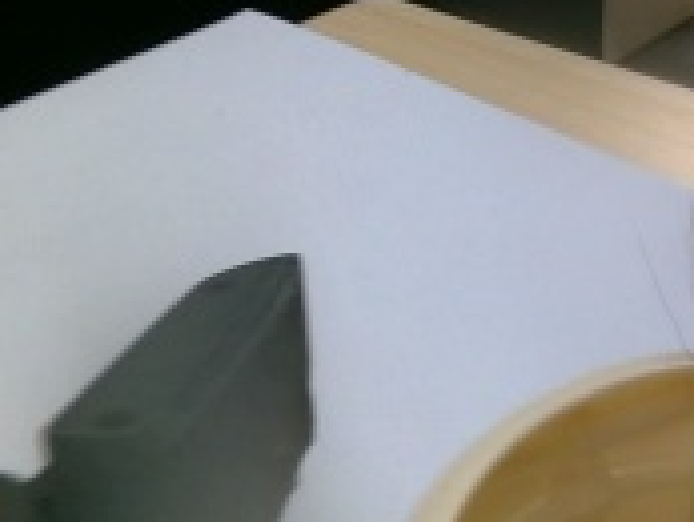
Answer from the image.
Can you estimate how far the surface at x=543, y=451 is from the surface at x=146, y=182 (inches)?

14 inches.

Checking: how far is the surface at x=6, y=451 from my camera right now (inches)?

12 inches.

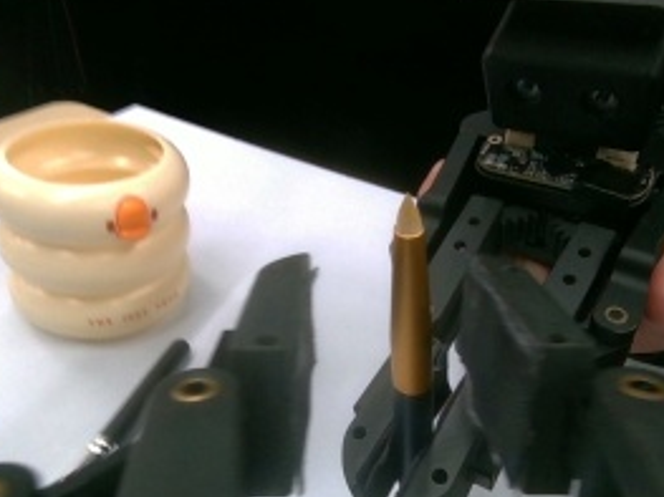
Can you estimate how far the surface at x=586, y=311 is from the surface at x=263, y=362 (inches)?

4 inches.

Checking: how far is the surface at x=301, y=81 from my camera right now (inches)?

42 inches.

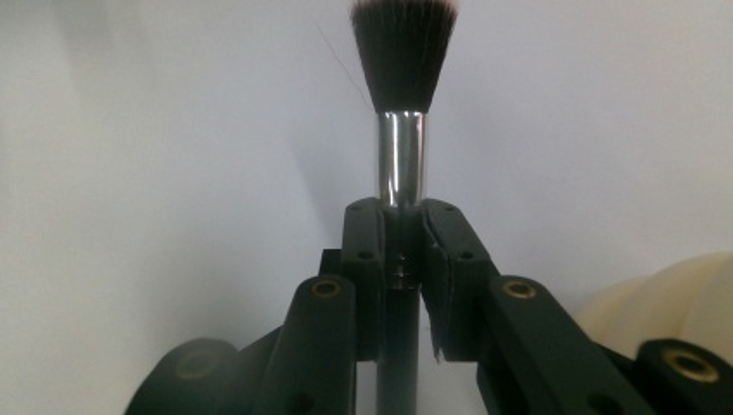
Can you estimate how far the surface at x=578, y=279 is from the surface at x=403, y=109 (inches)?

5 inches.

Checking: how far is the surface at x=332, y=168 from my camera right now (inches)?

8 inches.

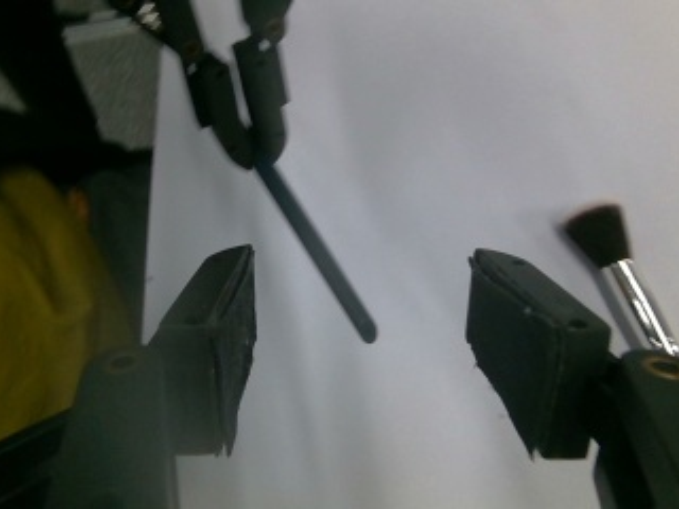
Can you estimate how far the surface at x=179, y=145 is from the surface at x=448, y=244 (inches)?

6 inches.

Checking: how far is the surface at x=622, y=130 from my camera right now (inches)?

10 inches.

